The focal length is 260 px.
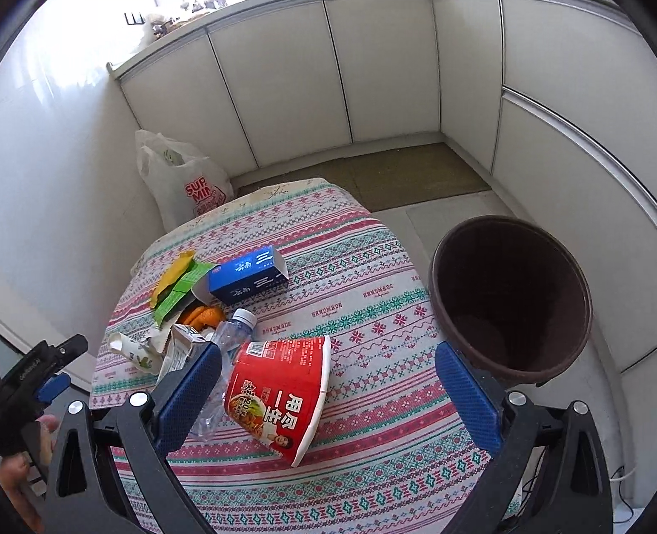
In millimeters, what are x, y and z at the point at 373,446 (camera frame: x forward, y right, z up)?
(230, 48, -191)

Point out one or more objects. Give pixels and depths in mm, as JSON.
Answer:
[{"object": "noodle cup", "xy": [283, 396], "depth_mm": 216}]

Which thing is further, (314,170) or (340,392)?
(314,170)

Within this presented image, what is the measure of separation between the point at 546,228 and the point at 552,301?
1.124ft

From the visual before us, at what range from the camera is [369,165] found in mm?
1022

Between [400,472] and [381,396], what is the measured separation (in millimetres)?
93

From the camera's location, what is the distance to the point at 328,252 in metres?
0.41

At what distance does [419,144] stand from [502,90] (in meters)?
0.56

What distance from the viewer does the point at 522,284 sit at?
391mm

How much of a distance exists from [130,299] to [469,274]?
2.300 feet

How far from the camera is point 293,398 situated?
8.54 inches

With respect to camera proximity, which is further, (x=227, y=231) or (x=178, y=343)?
(x=227, y=231)

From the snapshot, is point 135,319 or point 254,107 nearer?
point 135,319

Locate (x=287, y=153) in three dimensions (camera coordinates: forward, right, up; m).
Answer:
(1.005, -0.169, 0.466)

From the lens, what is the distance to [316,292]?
362mm

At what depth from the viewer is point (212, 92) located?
73.7cm

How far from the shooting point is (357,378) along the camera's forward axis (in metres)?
0.28

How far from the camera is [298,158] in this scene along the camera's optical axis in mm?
1033
